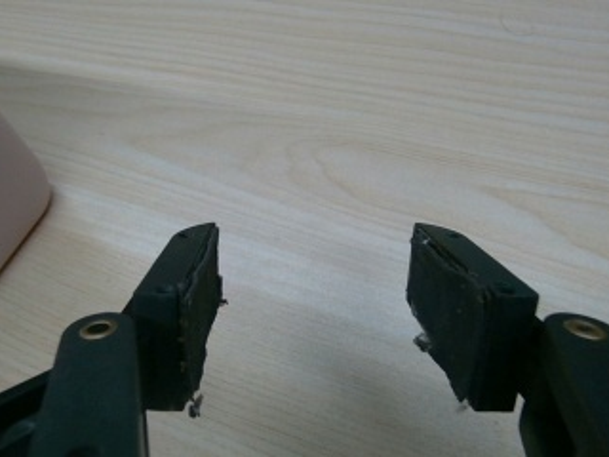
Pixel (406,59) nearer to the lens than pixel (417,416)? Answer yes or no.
no
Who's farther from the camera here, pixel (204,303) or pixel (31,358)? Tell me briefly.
The farther one is pixel (31,358).
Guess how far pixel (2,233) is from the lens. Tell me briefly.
I'd estimate 14.9 centimeters.
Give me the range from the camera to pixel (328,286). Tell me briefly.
About 14.8 centimeters from the camera.
